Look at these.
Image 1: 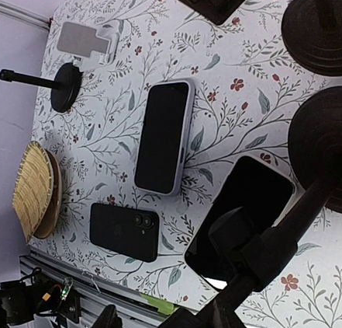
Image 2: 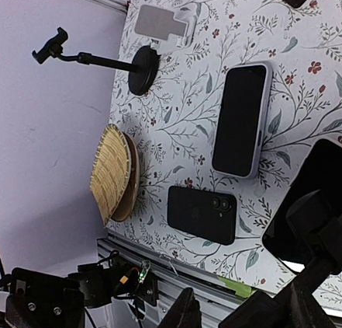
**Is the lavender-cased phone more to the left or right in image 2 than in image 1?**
right

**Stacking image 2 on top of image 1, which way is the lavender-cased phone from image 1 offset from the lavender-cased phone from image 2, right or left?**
left

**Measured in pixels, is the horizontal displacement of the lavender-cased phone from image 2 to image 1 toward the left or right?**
left

